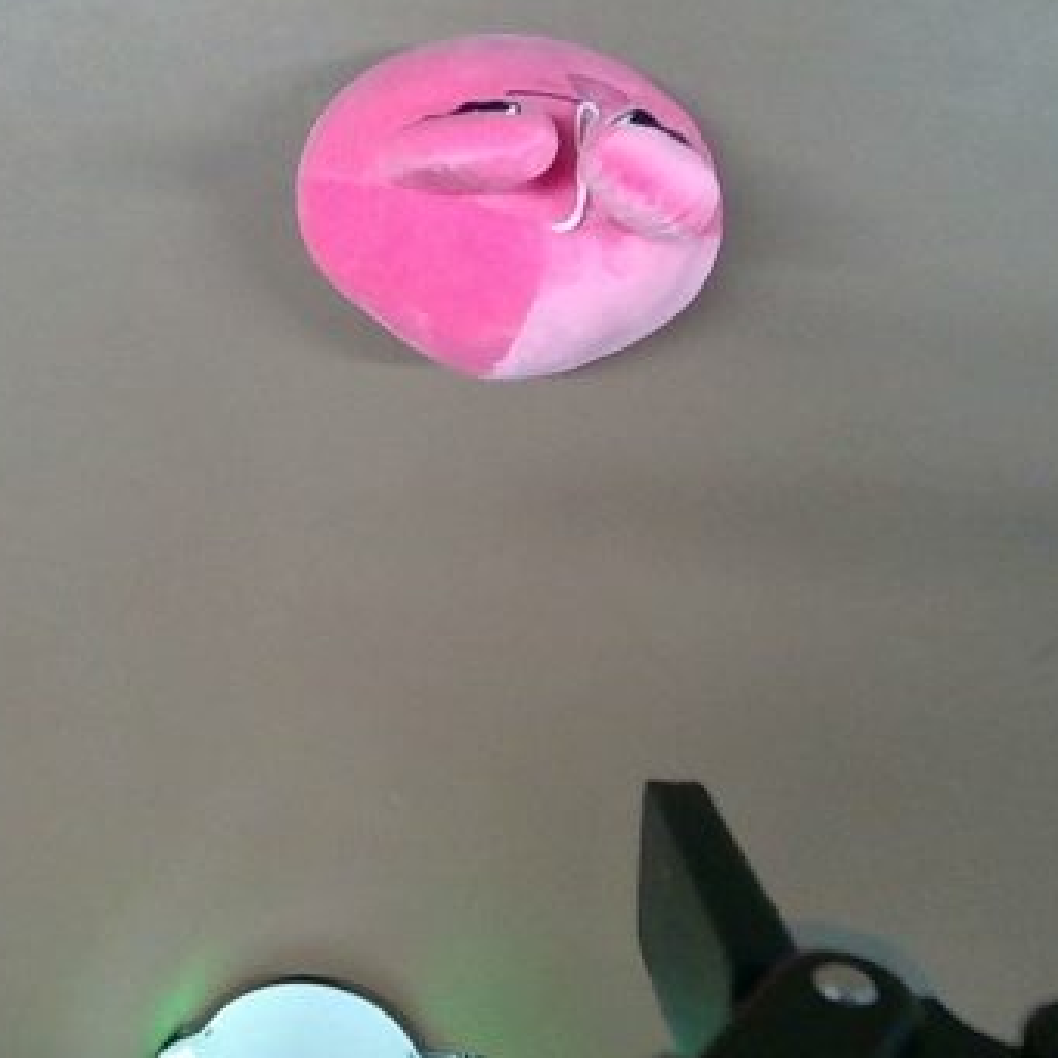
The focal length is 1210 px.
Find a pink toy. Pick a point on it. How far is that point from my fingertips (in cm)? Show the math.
Where the fingertips would meet: pixel (287, 855), depth ~ 16.4 cm
Pink toy: pixel (510, 200), depth ~ 44.9 cm
Ahead = object depth - fingertip depth = 44.9 - 16.4 = 28.5 cm
Right of the fingertips ~ 6.5 cm
Down from the fingertips ~ -13.7 cm
Distance = sqrt(ahead**2 + right**2 + down**2) = sqrt(28.5**2 + 6.5**2 + (-13.7)**2) = 32.3 cm
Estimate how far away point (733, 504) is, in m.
0.618
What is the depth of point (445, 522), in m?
0.633
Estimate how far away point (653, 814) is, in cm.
14.9
